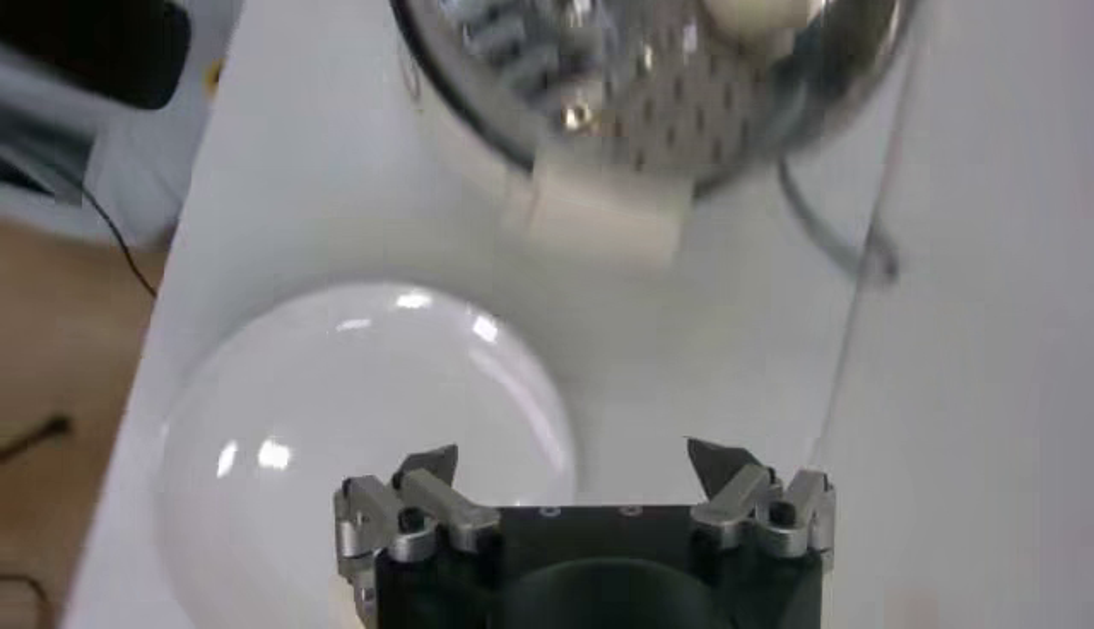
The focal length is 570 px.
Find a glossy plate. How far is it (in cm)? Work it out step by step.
Location: (378, 371)
Endpoints: (159, 548), (525, 348)
Size in the image = √((525 - 159)² + (548 - 348)²) = 417 px
Real size ≈ 29.8 cm
Distance = focal length × real size / size in the image = 570 × 29.8 / 417 = 40.7 cm
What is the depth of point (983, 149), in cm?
48.0
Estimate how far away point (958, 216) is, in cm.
48.1
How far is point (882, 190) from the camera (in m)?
0.554
